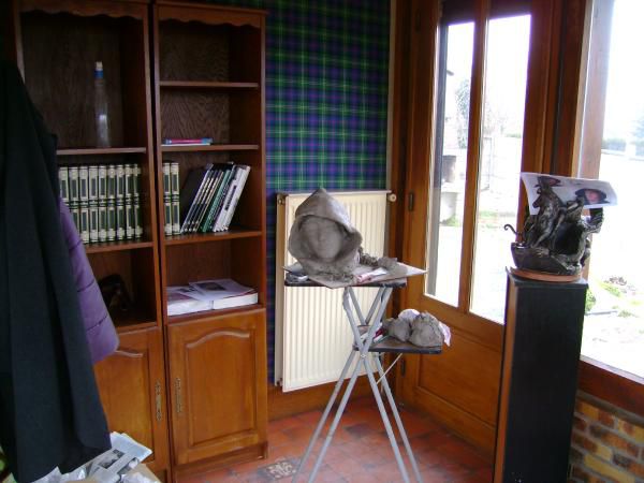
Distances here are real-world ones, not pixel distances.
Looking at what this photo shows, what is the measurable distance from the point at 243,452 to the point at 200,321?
734 millimetres

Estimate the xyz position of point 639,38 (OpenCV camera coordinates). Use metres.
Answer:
(1.15, -0.74, 2.21)

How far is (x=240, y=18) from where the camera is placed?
2488 mm

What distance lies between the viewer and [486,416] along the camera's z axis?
2.95 meters

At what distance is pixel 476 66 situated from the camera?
111 inches

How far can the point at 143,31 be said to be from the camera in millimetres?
2295

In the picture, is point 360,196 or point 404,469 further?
point 360,196

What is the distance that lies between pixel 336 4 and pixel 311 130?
64 centimetres

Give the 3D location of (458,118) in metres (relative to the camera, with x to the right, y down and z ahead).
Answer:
(0.67, -0.60, 2.99)

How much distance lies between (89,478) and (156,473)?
60 centimetres

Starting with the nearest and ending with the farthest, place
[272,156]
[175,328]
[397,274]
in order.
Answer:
[397,274] < [175,328] < [272,156]

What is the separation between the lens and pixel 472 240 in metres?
2.93

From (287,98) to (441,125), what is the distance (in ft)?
2.62

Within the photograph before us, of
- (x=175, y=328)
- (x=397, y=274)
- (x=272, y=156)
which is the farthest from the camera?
(x=272, y=156)

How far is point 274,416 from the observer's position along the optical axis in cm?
329

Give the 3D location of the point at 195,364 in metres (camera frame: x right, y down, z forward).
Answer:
(-0.55, 0.54, 2.65)

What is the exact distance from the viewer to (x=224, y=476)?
2.79 metres

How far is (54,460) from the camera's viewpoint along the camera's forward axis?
164cm

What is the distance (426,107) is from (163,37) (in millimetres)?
1338

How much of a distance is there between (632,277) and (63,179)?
221cm

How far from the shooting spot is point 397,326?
2.33 metres
